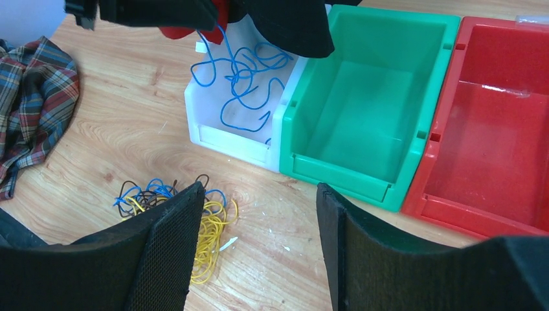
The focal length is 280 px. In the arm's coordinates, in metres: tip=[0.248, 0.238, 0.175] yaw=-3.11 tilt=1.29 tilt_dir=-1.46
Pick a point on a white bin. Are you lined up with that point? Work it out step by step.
White bin: pixel (232, 140)
Going straight down, the gripper lands at: (307, 232)
Gap right in the image ≈ -0.071 m
Gap up in the image ≈ 0.096 m
Image right, in the arm's axes = (cos(yaw), sin(yaw)) = (cos(-3.11), sin(-3.11)) = (-1.000, -0.032)
Image up, in the arm's axes = (-sin(yaw), cos(yaw)) = (0.032, -1.000)
Move = gap right × image right + gap up × image up = -0.071 × (-1.000, -0.032) + 0.096 × (0.032, -1.000) = (0.074, -0.094) m
New position = tip + move = (0.248, 0.238) + (0.074, -0.094) = (0.322, 0.144) m
Distance to move = √(0.074² + (-0.094)²) = 0.120 m
Lined up (within 0.02 m)? 0.120 ≥ 0.02, so no
